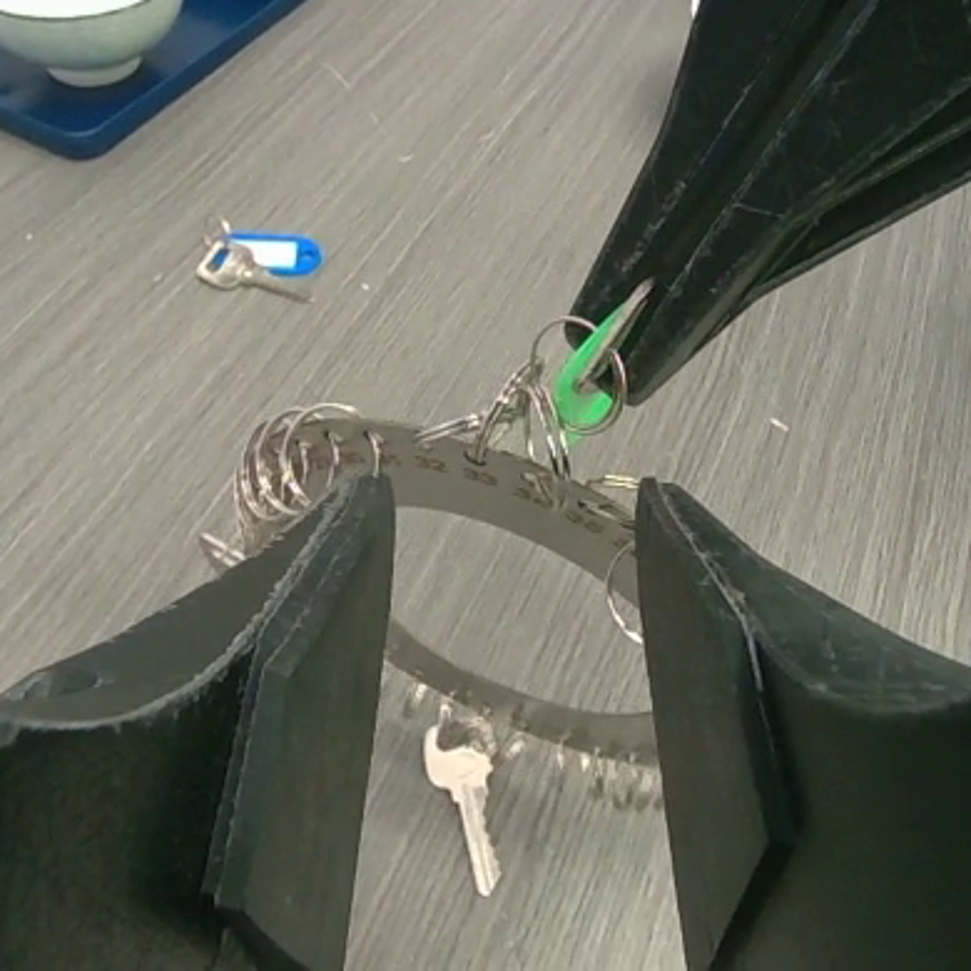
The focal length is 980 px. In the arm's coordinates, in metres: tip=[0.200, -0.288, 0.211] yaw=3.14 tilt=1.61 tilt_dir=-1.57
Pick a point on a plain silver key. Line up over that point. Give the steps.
Plain silver key: pixel (459, 770)
Where the gripper would land: (453, 867)
Gap right in the picture ≈ 0.000 m
Gap up in the picture ≈ 0.029 m
Picture right, in the arm's axes = (cos(yaw), sin(yaw)) = (cos(3.14), sin(3.14)) = (-1.000, 0.002)
Picture up, in the arm's axes = (-sin(yaw), cos(yaw)) = (-0.002, -1.000)
Move = gap right · picture right + gap up · picture up = 0.000 · (-1.000, 0.002) + 0.029 · (-0.002, -1.000) = (0.000, -0.029) m
New position = tip + move = (0.200, -0.288) + (0.000, -0.029) = (0.200, -0.317) m
Length of the move = √(0.000² + (-0.029)²) = 0.029 m
Lined up before moving (within 0.02 m)? 0.029 ≥ 0.02, so no
